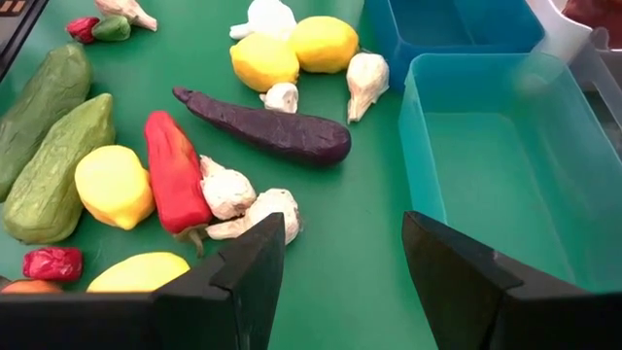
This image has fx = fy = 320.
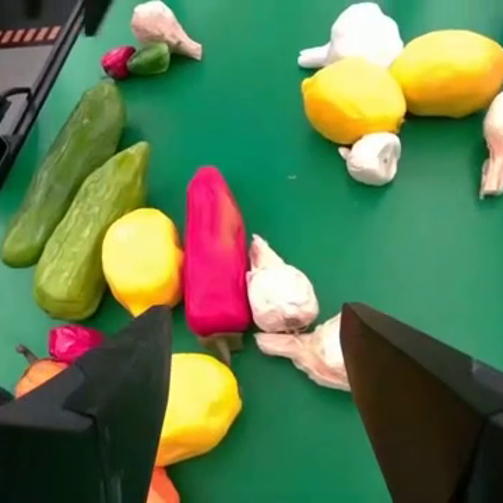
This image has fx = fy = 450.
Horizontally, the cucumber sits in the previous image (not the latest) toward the left.
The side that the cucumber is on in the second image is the left.
